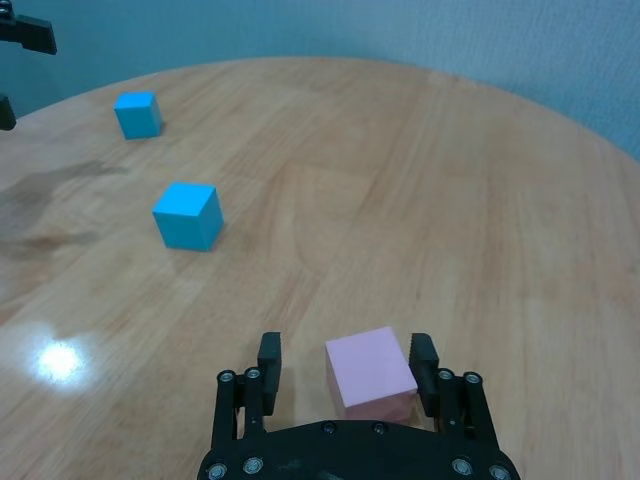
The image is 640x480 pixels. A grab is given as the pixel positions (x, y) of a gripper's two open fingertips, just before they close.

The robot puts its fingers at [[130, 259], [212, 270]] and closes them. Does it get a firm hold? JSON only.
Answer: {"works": false, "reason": "misses"}

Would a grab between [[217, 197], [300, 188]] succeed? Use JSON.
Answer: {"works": false, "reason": "misses"}

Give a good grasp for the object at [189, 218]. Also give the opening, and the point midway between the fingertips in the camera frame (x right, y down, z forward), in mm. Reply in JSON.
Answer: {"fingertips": [[147, 229], [239, 221]], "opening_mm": 60, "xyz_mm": [-83, -11, 260]}

